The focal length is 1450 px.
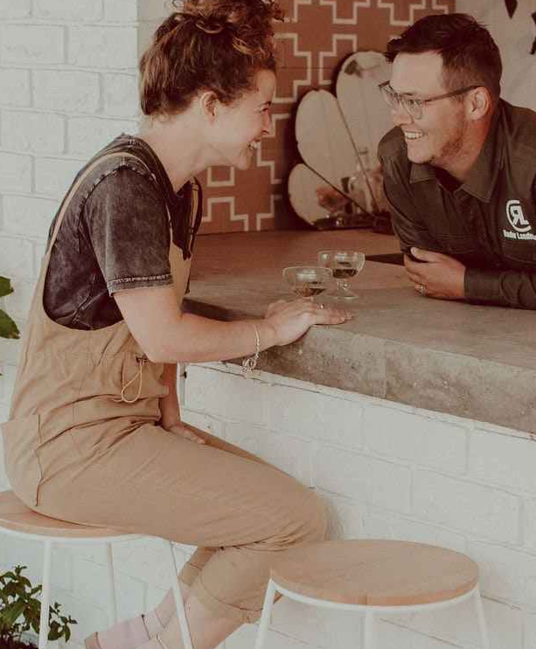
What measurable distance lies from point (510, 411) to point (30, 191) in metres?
1.47

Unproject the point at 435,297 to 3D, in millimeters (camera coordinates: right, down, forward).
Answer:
(373, -60, 3218)

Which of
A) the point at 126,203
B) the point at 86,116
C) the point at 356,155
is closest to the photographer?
the point at 126,203

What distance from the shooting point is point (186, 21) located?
8.79 ft

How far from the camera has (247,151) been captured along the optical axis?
2.77 m

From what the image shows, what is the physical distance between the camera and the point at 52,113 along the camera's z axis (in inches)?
133

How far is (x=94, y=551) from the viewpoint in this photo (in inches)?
139

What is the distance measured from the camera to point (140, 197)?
260cm

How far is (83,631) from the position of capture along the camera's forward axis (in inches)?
142

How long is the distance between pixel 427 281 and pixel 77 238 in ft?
2.86

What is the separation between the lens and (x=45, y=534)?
8.96ft

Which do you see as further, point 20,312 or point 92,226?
point 20,312

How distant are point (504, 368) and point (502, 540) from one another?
36cm

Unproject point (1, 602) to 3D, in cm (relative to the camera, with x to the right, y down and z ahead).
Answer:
(-65, 68, 358)

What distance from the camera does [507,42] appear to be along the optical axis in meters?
5.12

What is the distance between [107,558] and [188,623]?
399 millimetres

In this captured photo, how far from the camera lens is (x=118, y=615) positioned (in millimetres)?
3500

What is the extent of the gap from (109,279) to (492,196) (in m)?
0.97

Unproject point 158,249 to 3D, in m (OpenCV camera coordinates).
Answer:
(-0.20, -0.13, 2.60)

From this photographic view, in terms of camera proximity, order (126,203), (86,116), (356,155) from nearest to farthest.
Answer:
(126,203)
(86,116)
(356,155)

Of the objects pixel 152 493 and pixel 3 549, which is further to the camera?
pixel 3 549

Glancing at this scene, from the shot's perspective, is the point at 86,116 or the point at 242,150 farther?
the point at 86,116

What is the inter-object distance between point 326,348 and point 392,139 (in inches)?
31.4
